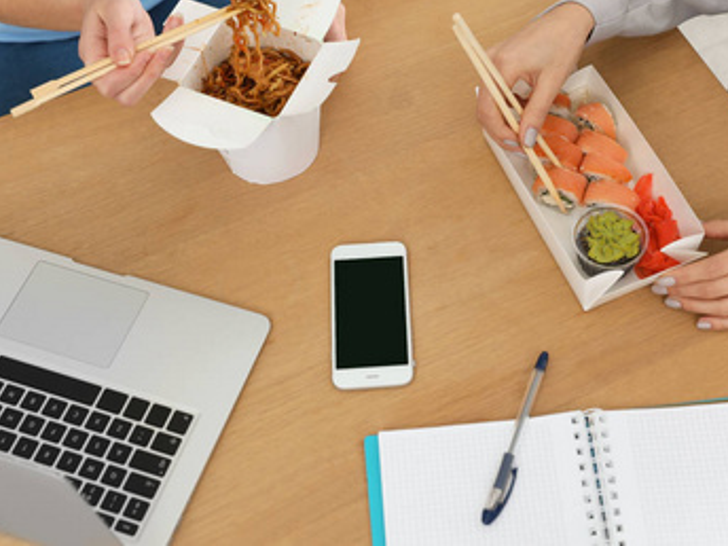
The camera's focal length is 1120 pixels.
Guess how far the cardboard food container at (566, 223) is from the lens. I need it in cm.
100.3cm
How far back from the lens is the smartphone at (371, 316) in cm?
97.2cm
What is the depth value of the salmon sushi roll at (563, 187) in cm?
98.0cm
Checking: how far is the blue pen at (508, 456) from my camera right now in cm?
91.5cm
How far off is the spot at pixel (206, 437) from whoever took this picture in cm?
93.0cm
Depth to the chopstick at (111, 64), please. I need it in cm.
95.8cm
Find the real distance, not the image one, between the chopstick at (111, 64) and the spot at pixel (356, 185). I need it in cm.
24.0cm
